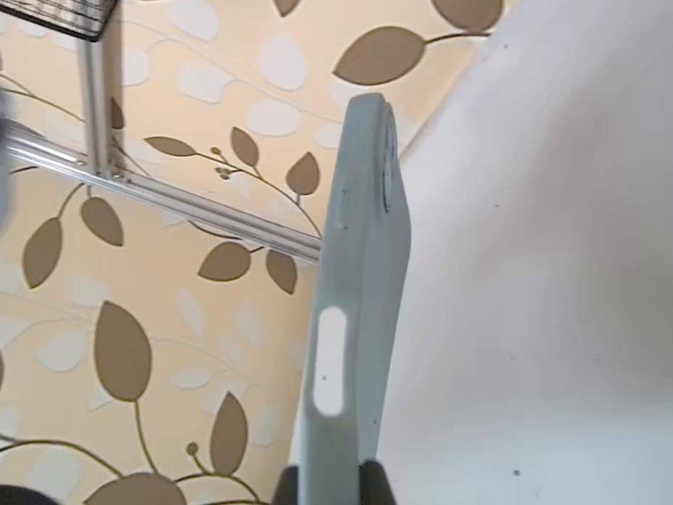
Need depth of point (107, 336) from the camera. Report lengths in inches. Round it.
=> 30 in
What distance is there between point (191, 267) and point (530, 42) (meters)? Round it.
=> 0.65 m
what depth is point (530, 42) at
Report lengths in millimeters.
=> 395 mm
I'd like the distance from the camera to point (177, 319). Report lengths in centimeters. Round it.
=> 82 cm
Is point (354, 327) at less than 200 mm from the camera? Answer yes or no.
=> Yes
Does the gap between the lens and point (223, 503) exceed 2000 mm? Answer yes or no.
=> No
